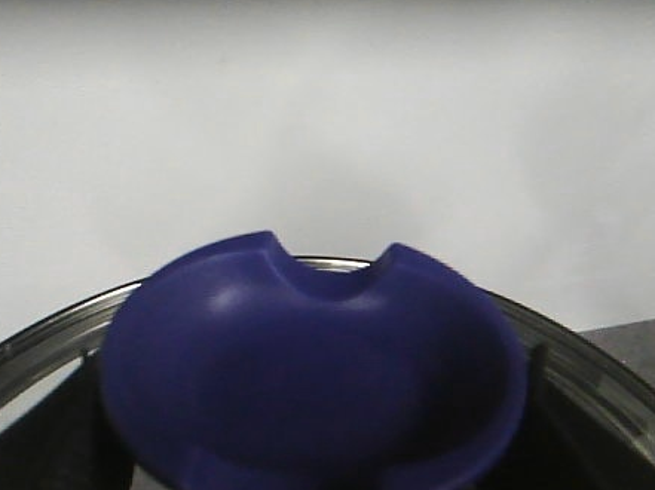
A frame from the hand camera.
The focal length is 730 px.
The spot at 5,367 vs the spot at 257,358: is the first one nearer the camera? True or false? false
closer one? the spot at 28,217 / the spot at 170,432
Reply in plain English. the spot at 170,432
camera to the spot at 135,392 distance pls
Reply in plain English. It's about 0.092 metres away.
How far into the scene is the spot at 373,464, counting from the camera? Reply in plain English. The camera is 0.094 metres from the spot at 373,464.
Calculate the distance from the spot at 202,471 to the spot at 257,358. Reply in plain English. Best guess: 0.026 metres.
